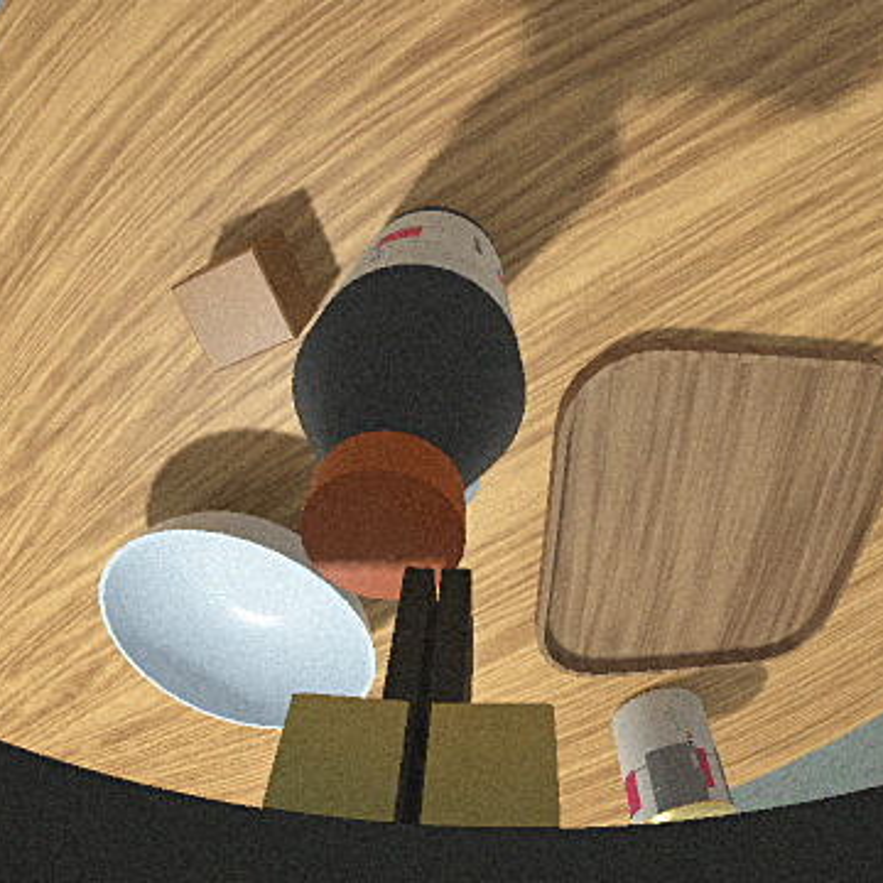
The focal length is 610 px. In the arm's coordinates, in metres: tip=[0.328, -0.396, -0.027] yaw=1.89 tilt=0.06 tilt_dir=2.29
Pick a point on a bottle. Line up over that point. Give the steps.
Bottle: pixel (415, 383)
Going straight down, the gripper lands at: (443, 562)
Gap right in the picture ≈ -0.005 m
Gap up in the picture ≈ 0.022 m
Picture right, in the arm's axes = (cos(yaw), sin(yaw)) = (cos(1.89), sin(1.89)) = (-0.314, 0.949)
Picture up, in the arm's axes = (-sin(yaw), cos(yaw)) = (-0.949, -0.314)
Move = gap right × picture right + gap up × picture up = -0.005 × (-0.314, 0.949) + 0.022 × (-0.949, -0.314) = (-0.019, -0.012) m
New position = tip + move = (0.328, -0.396) + (-0.019, -0.012) = (0.309, -0.408) m
Length of the move = √((-0.019)² + (-0.012)²) = 0.022 m
Already lined up (within 0.02 m)? 0.022 ≥ 0.02, so no
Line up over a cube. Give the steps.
Cube: pixel (246, 300)
Going straight down, the gripper lands at: (443, 562)
Gap right in the picture ≈ -0.086 m
Gap up in the picture ≈ 0.007 m
Picture right, in the arm's axes = (cos(yaw), sin(yaw)) = (cos(1.89), sin(1.89)) = (-0.314, 0.949)
Picture up, in the arm's axes = (-sin(yaw), cos(yaw)) = (-0.949, -0.314)
Move = gap right × picture right + gap up × picture up = -0.086 × (-0.314, 0.949) + 0.007 × (-0.949, -0.314) = (0.020, -0.084) m
New position = tip + move = (0.328, -0.396) + (0.020, -0.084) = (0.348, -0.480) m
Length of the move = √(0.020² + (-0.084)²) = 0.086 m
Already lined up (within 0.02 m)? 0.086 ≥ 0.02, so no
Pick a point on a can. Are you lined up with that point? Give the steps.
Can: pixel (670, 759)
Going straight down, the gripper lands at: (443, 562)
Gap right in the picture ≈ 0.140 m
Gap up in the picture ≈ -0.302 m
Picture right, in the arm's axes = (cos(yaw), sin(yaw)) = (cos(1.89), sin(1.89)) = (-0.314, 0.949)
Picture up, in the arm's axes = (-sin(yaw), cos(yaw)) = (-0.949, -0.314)
Move = gap right × picture right + gap up × picture up = 0.140 × (-0.314, 0.949) + (-0.302) × (-0.949, -0.314) = (0.243, 0.228) m
New position = tip + move = (0.328, -0.396) + (0.243, 0.228) = (0.571, -0.168) m
Length of the move = √(0.243² + 0.228²) = 0.333 m
Lined up (within 0.02 m)? 0.333 ≥ 0.02, so no
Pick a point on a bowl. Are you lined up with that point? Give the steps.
Bowl: pixel (234, 616)
Going straight down, the gripper lands at: (443, 562)
Gap right in the picture ≈ -0.154 m
Gap up in the picture ≈ -0.214 m
Picture right, in the arm's axes = (cos(yaw), sin(yaw)) = (cos(1.89), sin(1.89)) = (-0.314, 0.949)
Picture up, in the arm's axes = (-sin(yaw), cos(yaw)) = (-0.949, -0.314)
Move = gap right × picture right + gap up × picture up = -0.154 × (-0.314, 0.949) + (-0.214) × (-0.949, -0.314) = (0.251, -0.079) m
New position = tip + move = (0.328, -0.396) + (0.251, -0.079) = (0.579, -0.475) m
Length of the move = √(0.251² + (-0.079)²) = 0.263 m
Lined up (within 0.02 m)? 0.263 ≥ 0.02, so no
